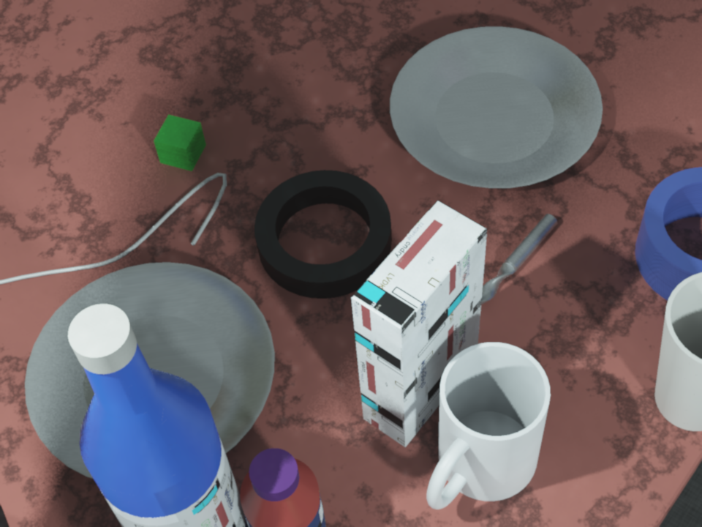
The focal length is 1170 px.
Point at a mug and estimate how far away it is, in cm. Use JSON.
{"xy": [492, 408], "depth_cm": 85.6}
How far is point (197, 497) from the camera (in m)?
0.68
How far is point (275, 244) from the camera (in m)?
0.93
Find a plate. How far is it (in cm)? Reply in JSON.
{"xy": [496, 107], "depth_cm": 101.8}
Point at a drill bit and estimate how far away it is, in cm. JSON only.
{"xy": [519, 255], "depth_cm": 92.4}
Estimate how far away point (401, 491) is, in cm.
83.4
